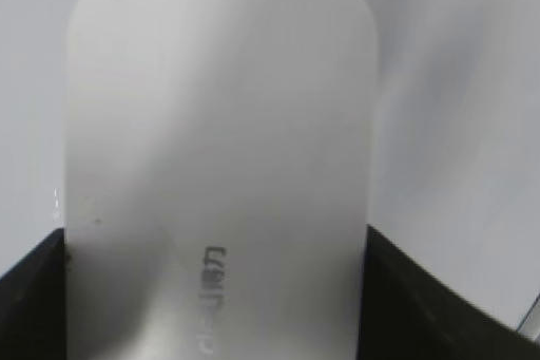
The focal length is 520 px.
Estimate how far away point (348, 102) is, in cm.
10.3
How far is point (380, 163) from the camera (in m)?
0.252
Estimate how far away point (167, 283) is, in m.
0.108
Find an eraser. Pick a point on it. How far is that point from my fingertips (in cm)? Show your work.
Where the fingertips would meet: pixel (210, 260), depth ≈ 12.1 cm
Eraser: pixel (219, 192), depth ≈ 10.6 cm
Ahead = object depth − fingertip depth = 10.6 − 12.1 = -1.5 cm
Right of the fingertips ≈ 0.2 cm
Down from the fingertips ≈ -1.7 cm
Straight-line distance = √(ahead² + right² + down²) = √((-1.5)² + 0.2² + (-1.7)²) = 2.3 cm
